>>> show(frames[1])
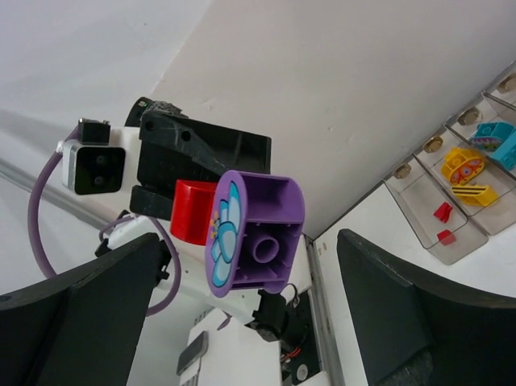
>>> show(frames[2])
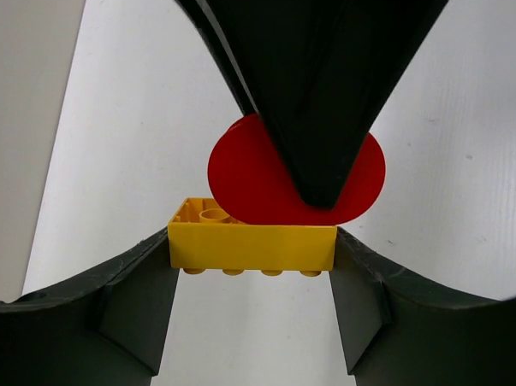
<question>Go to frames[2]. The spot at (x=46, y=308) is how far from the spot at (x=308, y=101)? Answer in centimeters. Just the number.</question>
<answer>8.0</answer>
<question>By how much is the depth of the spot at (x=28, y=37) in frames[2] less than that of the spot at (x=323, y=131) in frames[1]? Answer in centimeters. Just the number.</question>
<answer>29.3</answer>
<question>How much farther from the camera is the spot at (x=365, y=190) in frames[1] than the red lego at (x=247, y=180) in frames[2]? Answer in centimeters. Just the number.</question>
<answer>75.0</answer>
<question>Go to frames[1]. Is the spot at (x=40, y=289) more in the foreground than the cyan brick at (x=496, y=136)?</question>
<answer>yes</answer>
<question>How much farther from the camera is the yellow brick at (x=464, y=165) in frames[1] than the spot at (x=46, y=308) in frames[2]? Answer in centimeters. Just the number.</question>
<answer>48.2</answer>
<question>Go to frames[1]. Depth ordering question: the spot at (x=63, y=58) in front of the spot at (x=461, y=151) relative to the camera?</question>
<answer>no</answer>
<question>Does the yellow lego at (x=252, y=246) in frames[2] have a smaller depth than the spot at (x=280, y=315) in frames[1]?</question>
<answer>yes</answer>
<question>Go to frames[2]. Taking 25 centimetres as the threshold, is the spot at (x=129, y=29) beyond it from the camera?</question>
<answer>yes</answer>
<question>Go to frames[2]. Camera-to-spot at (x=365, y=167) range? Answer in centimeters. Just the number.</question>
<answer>11.7</answer>
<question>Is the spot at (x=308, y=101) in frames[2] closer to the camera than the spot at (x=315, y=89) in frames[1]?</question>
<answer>yes</answer>
